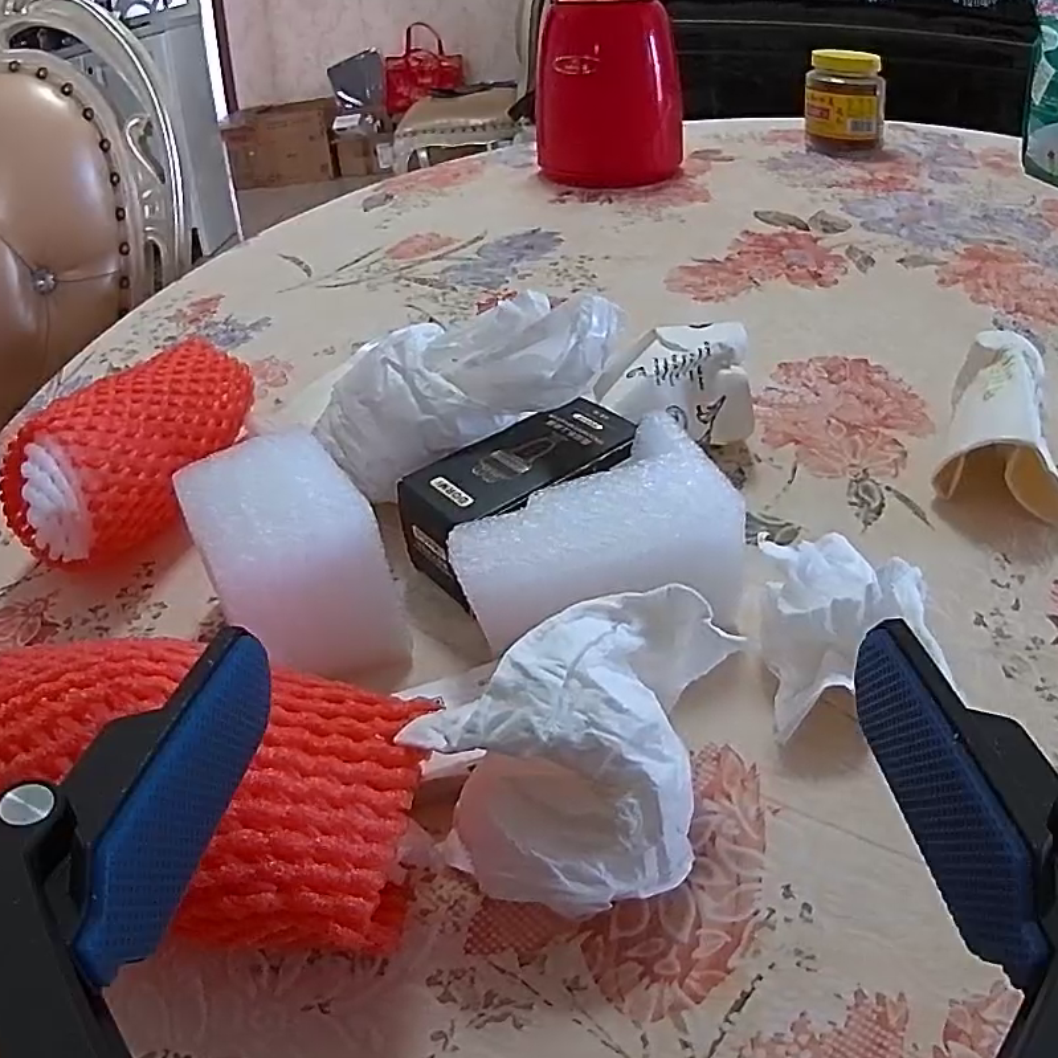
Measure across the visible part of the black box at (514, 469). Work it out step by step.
Actual size: about 9.0 cm
Edge pixels: (413, 565), (587, 400)
Apparent size = sqrt((587 - 413)^2 + (565 - 400)^2) = 240 px
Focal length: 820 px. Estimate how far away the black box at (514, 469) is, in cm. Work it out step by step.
Depth = focal length * actual size / apparent size = 820 * 9.0 / 240 = 30.8 cm
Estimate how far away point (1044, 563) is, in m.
0.275
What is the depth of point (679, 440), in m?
0.268
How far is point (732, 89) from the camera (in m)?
2.248
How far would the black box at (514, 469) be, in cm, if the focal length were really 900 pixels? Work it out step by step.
Depth = focal length * actual size / apparent size = 900 * 9.0 / 240 = 33.8 cm
